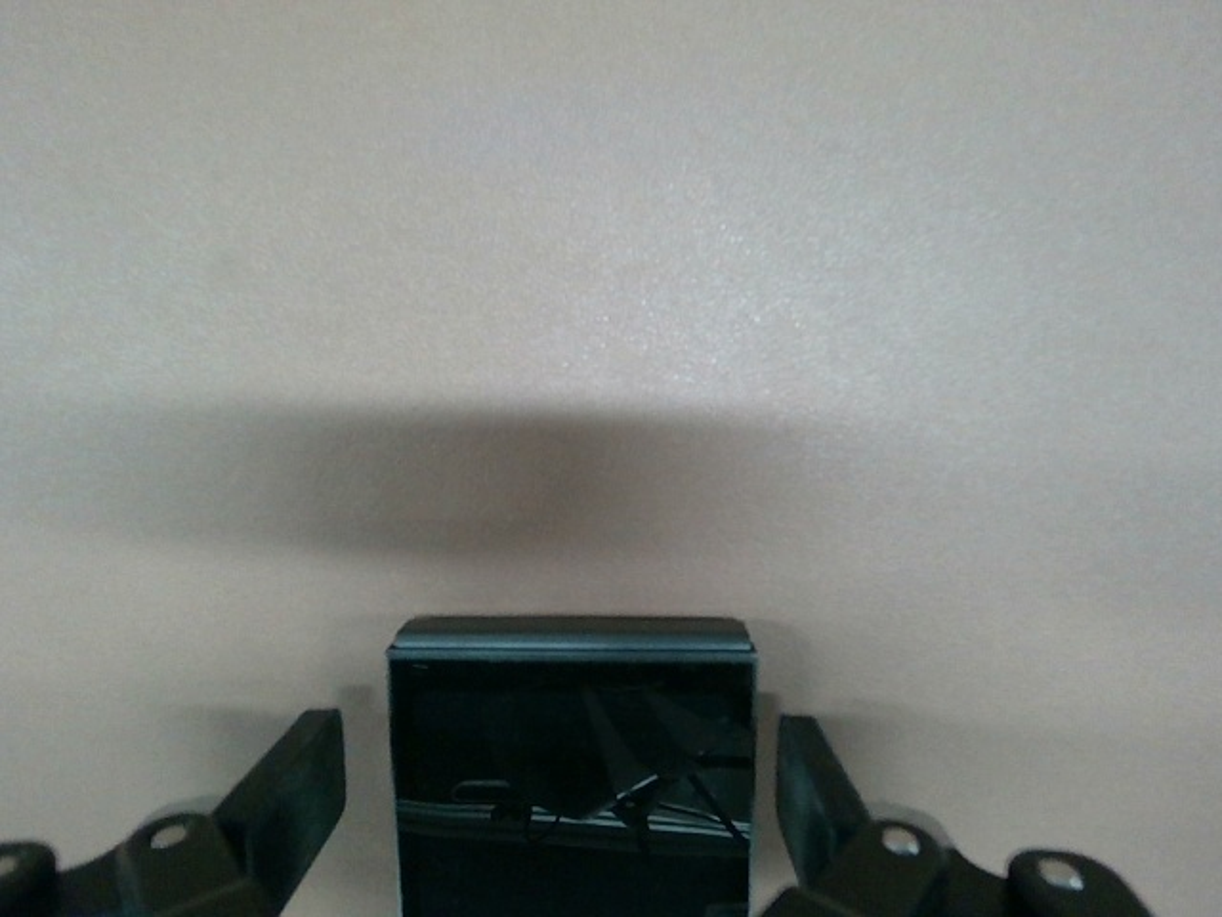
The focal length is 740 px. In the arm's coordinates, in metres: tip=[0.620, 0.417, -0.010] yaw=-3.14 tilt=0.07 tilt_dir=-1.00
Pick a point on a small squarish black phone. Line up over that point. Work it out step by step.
Small squarish black phone: at (573, 765)
Spot straight below the gripper: (567, 730)
Gap right in the picture ≈ 0.004 m
Gap up in the picture ≈ 0.003 m
Picture right, in the arm's axes = (cos(yaw), sin(yaw)) = (cos(-3.14), sin(-3.14)) = (-1.000, -0.002)
Picture up, in the arm's axes = (-sin(yaw), cos(yaw)) = (0.002, -1.000)
Move = gap right × picture right + gap up × picture up = 0.004 × (-1.000, -0.002) + 0.003 × (0.002, -1.000) = (-0.004, -0.003) m
New position = tip + move = (0.620, 0.417) + (-0.004, -0.003) = (0.616, 0.414) m
Length of the move = √((-0.004)² + (-0.003)²) = 0.005 m
Lined up already (within 0.02 m)? 0.005 < 0.02, so yes
